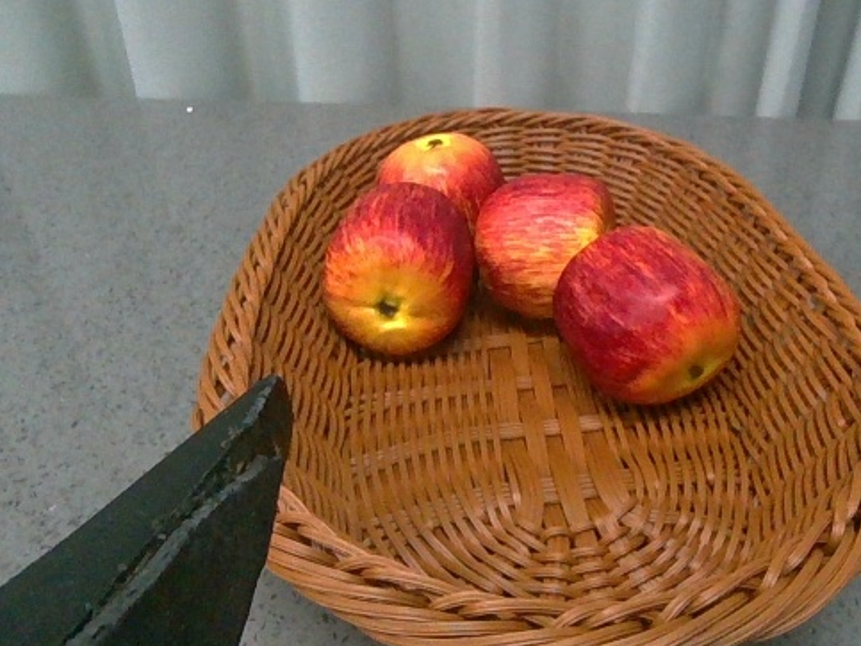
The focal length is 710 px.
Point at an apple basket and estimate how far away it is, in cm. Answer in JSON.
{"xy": [475, 504], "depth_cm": 25.1}
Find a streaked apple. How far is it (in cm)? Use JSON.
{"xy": [646, 314], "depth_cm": 26.4}
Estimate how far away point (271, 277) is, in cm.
28.6
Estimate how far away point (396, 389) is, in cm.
30.2
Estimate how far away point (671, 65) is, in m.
0.65
